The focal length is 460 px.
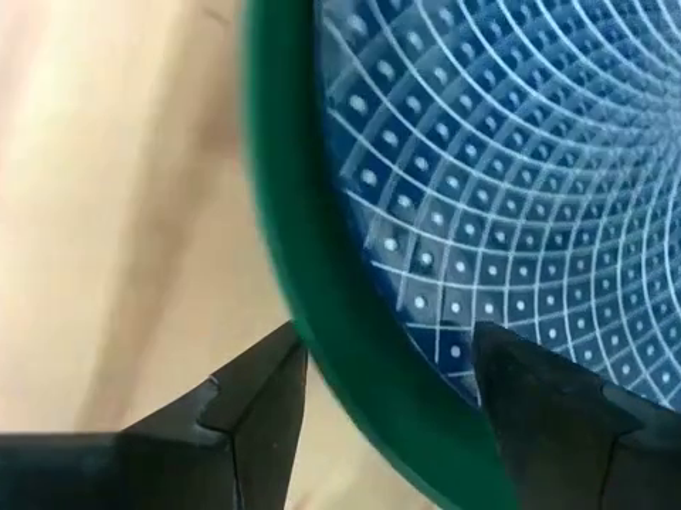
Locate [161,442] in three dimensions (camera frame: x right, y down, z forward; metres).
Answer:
(-0.015, 0.016, 0.039)

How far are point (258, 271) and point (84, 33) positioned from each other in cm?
7.6

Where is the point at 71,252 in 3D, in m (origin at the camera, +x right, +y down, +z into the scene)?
(-0.076, -0.001, 0.131)

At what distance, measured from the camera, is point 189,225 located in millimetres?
130

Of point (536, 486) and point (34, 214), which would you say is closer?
point (536, 486)

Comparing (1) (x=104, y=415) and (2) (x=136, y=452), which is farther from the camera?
(1) (x=104, y=415)

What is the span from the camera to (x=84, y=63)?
0.391ft

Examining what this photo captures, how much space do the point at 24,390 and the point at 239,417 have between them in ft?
0.38

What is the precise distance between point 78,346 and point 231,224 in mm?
60

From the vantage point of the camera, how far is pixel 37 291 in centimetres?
13.3

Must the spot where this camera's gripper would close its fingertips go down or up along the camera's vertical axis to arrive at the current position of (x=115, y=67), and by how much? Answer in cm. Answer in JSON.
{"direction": "up", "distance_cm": 6.9}

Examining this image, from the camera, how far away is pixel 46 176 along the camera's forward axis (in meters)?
0.13

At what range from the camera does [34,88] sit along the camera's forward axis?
4.74 inches

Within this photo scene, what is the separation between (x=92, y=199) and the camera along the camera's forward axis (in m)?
0.13

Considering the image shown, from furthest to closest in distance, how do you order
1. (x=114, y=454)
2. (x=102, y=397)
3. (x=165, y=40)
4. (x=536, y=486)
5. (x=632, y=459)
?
(x=102, y=397) > (x=165, y=40) > (x=536, y=486) > (x=632, y=459) > (x=114, y=454)

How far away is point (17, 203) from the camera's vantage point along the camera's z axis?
0.417 feet

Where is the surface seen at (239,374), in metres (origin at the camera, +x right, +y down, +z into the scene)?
(-0.017, 0.020, 0.075)

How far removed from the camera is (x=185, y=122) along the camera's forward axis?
12.4 centimetres

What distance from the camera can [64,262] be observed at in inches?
5.17

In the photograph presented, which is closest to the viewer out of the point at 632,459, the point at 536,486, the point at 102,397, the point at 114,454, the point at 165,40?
the point at 114,454

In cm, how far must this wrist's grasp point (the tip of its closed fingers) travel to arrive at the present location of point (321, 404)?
4.8

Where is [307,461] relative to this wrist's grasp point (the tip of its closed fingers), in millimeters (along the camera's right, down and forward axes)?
(-23, 47, 40)

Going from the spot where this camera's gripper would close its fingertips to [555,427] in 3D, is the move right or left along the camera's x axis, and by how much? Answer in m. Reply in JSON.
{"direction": "right", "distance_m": 0.021}

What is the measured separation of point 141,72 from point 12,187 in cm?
4.8

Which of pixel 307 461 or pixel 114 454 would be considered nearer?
pixel 114 454

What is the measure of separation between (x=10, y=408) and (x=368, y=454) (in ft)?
0.37
